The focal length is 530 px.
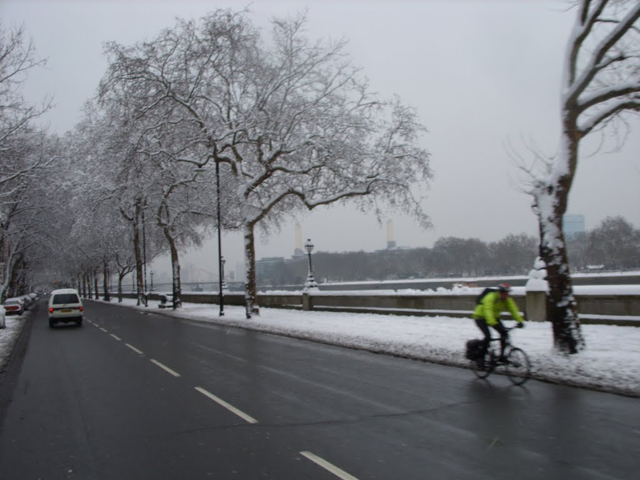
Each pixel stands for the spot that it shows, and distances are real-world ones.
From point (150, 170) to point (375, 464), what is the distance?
28.0 m

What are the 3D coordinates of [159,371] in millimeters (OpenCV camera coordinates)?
(-3558, 2920, 11852)

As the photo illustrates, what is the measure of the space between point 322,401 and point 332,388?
1.08m

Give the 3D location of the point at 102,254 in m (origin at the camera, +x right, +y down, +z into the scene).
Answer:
(-27.00, 1.74, 66.19)

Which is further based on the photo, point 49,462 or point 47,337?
point 47,337

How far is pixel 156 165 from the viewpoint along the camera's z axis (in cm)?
2845

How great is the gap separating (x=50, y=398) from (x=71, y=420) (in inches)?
79.0

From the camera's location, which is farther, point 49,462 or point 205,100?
point 205,100

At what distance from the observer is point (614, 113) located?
39.6ft

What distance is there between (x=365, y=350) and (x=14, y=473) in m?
10.4

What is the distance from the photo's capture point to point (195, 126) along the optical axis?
93.6ft

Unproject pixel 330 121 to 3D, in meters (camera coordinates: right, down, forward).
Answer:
(0.51, -5.83, 26.27)

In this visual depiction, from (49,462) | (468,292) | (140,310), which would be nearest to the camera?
(49,462)

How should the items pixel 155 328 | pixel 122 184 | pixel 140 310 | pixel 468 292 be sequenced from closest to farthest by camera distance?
pixel 468 292 < pixel 155 328 < pixel 122 184 < pixel 140 310

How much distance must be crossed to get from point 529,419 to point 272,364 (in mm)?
6806

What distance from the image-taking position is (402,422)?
7.21 m

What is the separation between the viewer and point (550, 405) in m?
7.99

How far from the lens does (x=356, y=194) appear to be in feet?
84.1

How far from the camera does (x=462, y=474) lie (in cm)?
520

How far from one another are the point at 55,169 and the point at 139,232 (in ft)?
72.0

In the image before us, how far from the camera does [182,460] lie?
5.71 m

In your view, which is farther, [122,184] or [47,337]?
[122,184]

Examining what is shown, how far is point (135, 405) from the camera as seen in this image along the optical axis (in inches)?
332
